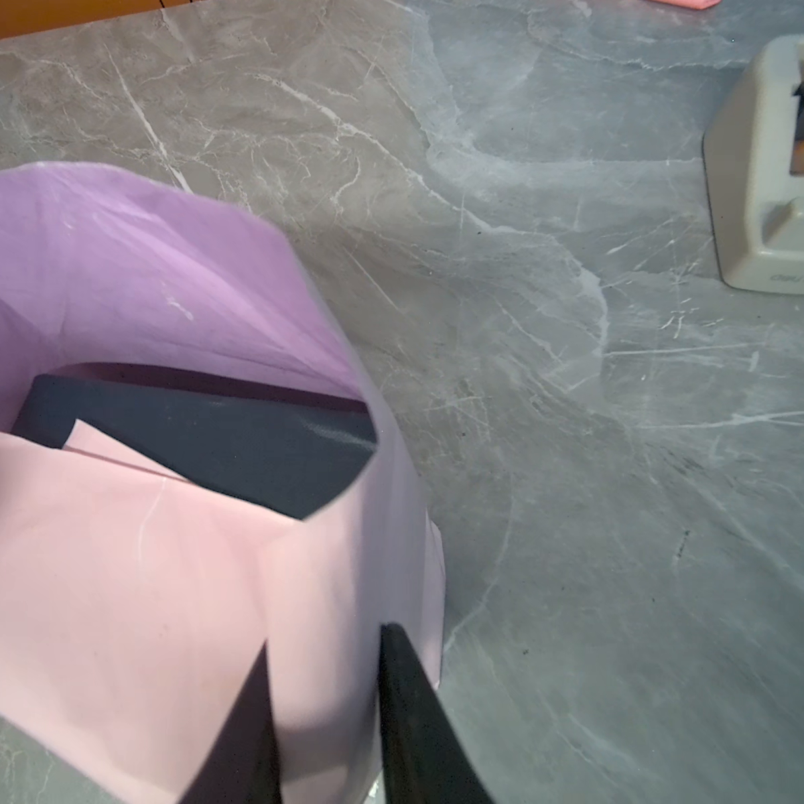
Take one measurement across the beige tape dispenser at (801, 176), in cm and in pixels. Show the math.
True span ~ 12.1 cm
Edge pixels: (799, 36), (803, 293)
Apparent span = sqrt((803 - 799)**2 + (293 - 36)**2) = 257 px
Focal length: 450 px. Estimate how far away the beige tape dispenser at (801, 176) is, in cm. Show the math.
Distance from the camera = focal length * true span / apparent span = 450 * 12.1 / 257 = 21.2 cm
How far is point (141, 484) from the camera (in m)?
0.124
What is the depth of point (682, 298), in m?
0.241
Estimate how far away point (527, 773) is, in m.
0.185
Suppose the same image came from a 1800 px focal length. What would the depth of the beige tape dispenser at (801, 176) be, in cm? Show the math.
Distance from the camera = focal length * true span / apparent span = 1800 * 12.1 / 257 = 84.7 cm
